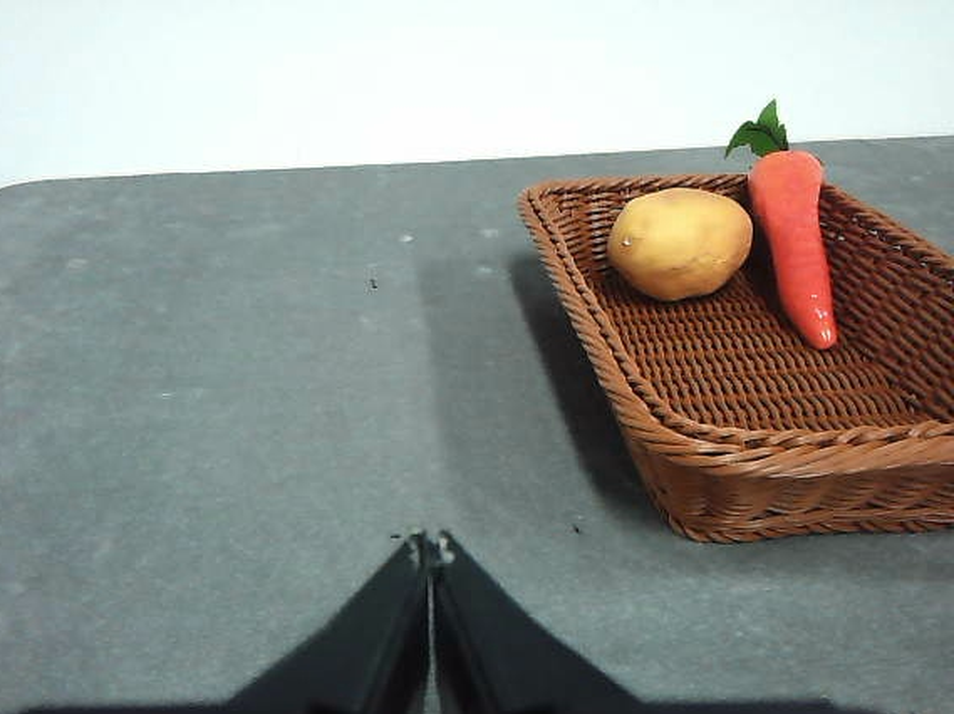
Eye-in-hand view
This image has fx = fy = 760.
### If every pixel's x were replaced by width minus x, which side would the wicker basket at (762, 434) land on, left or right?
left

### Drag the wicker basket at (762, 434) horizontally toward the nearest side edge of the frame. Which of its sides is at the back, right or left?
left

